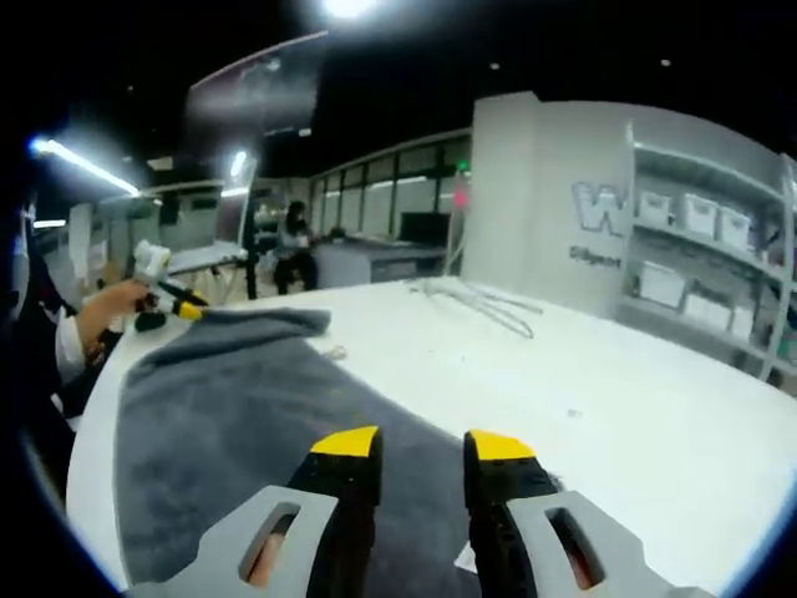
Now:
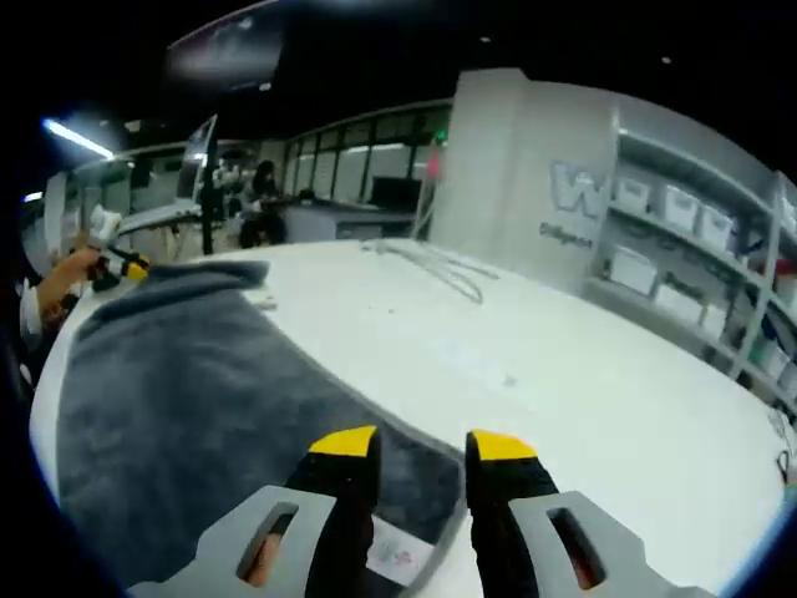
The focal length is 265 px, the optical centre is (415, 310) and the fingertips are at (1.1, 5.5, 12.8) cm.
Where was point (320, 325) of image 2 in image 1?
[395, 373]
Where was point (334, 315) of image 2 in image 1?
[404, 363]
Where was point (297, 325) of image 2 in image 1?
[373, 375]
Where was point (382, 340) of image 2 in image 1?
[456, 384]
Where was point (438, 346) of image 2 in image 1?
[505, 386]
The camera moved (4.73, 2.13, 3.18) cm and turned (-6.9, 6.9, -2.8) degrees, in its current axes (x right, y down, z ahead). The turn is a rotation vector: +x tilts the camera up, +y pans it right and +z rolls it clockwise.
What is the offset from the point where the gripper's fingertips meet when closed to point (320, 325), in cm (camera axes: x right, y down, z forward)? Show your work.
Same point in image 1: (395, 373)
Lens distortion: too large to triangulate
Estimated depth ≈ 32.7 cm
Right of the camera ≈ -12.3 cm
Down from the camera ≈ 2.0 cm
Offset = (right, down, depth) - fingertips = (-12.3, 2.0, 32.7) - (1.1, 5.5, 12.8) = (-13.4, -3.5, 19.9) cm
Would the fingertips close on that exact spot? no
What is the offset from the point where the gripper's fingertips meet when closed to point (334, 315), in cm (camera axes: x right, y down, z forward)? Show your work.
Same point in image 1: (404, 363)
Lens distortion: too large to triangulate
Estimated depth ≈ 36.0 cm
Right of the camera ≈ -11.4 cm
Down from the camera ≈ 0.7 cm
Offset = (right, down, depth) - fingertips = (-11.4, 0.7, 36.0) - (1.1, 5.5, 12.8) = (-12.5, -4.8, 23.2) cm
Would the fingertips close on that exact spot? no
